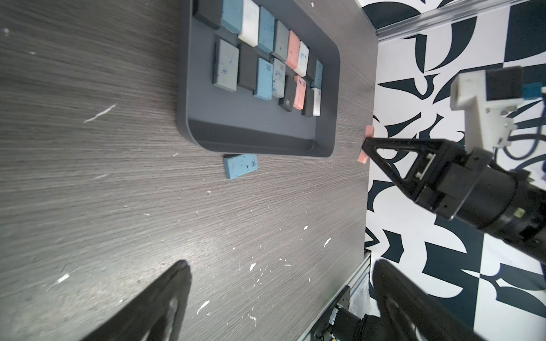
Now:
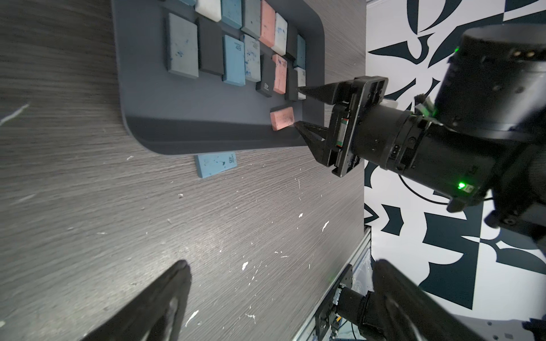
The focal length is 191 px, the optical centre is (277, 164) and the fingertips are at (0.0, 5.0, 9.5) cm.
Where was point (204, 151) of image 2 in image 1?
[235, 152]
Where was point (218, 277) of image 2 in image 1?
[229, 273]
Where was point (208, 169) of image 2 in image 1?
[234, 171]
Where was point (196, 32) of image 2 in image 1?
[238, 55]
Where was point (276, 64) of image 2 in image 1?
[297, 84]
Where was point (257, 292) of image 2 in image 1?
[260, 295]
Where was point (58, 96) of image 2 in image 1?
[135, 100]
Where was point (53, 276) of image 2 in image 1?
[107, 244]
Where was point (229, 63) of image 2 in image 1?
[260, 80]
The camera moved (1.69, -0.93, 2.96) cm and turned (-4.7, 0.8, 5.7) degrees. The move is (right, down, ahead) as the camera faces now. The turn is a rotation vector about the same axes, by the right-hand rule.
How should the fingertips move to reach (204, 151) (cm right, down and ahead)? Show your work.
Match in image 1: (235, 152)
Lens distortion: small
Without the rotation = (235, 152) rotated by (4.7, -0.8, -5.7) degrees = (230, 141)
Parallax in x = 230 - 204 = 26 px
Pixels from centre = 230 - 277 = -47 px
Depth = (focal length · move right - pixels from centre · move ahead) / parallax = (191 · 1.69 - (-47) · 2.96) / 26 = (322.79 - (-139.12)) / 26 = 461.91 / 26 = 17.8 cm
Right of the camera = (x - centre x) · depth / focal length = (204 - 277) · 17.8 / 191 = -6.8 cm
Down from the camera = (y - centre y) · depth / focal length = (151 - 164) · 17.8 / 191 = -1.2 cm
Offset = (right, down, depth) - fingertips = (-6.8, -1.2, 17.8) - (0.0, 5.0, 9.5) = (-6.8, -6.2, 8.3) cm
Is that point where the fingertips would close? no
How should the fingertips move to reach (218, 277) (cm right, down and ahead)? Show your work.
Match in image 1: (229, 273)
Lens distortion: small
Without the rotation = (229, 273) rotated by (4.7, -0.8, -5.7) degrees = (238, 258)
Parallax in x = 238 - 218 = 20 px
Pixels from centre = 238 - 277 = -39 px
Depth = (focal length · move right - pixels from centre · move ahead) / parallax = (191 · 1.69 - (-39) · 2.96) / 20 = (322.79 - (-115.44)) / 20 = 438.23 / 20 = 21.9 cm
Right of the camera ≈ -6.8 cm
Down from the camera ≈ 12.2 cm
Offset = (right, down, depth) - fingertips = (-6.8, 12.2, 21.9) - (0.0, 5.0, 9.5) = (-6.8, 7.2, 12.4) cm
Is that point where the fingertips would close? no
